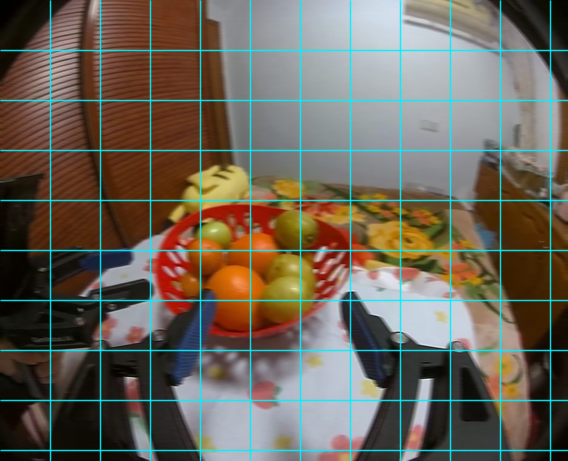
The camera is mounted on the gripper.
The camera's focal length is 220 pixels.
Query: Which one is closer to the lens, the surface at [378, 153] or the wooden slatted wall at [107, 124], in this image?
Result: The wooden slatted wall at [107, 124]
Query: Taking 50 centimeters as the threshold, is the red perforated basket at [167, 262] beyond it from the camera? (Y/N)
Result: N
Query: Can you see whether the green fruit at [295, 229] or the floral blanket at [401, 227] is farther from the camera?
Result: The floral blanket
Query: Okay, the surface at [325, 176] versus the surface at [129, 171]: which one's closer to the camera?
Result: The surface at [129, 171]
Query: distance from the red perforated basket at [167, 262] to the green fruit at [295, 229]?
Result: 17.3 centimeters
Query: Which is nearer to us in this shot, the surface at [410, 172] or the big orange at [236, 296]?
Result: The big orange at [236, 296]
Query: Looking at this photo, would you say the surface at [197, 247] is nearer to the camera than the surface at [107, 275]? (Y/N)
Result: Y
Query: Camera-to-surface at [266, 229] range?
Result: 35.9 centimeters
